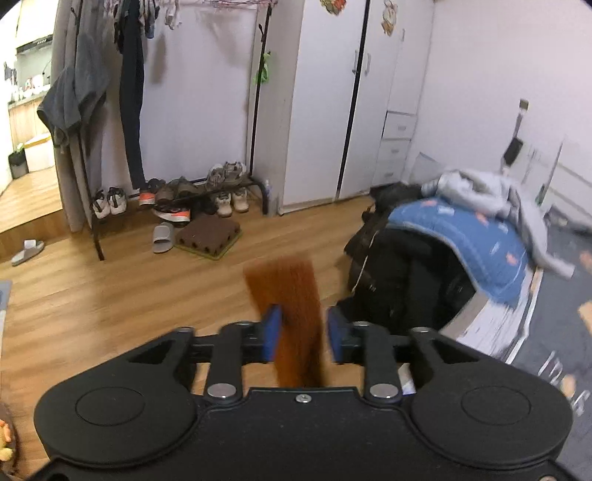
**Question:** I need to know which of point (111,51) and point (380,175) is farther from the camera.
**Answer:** point (380,175)

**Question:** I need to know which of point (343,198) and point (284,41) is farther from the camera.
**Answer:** point (343,198)

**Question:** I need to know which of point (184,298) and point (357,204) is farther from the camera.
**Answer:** point (357,204)

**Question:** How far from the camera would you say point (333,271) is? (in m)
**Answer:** 1.27

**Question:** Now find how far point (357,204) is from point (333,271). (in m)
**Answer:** 0.71

